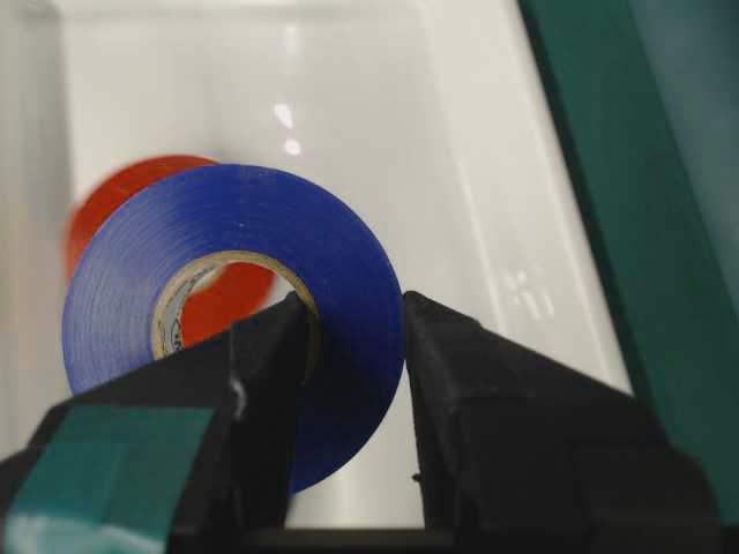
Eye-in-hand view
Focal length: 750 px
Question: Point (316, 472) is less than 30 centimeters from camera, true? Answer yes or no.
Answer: yes

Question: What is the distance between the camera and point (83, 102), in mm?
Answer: 302 millimeters

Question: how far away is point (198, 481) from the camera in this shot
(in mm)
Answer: 77 millimeters

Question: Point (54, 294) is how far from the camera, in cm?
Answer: 27 centimeters

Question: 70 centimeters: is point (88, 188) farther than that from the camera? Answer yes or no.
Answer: no

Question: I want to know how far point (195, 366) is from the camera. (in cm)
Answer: 10 centimeters

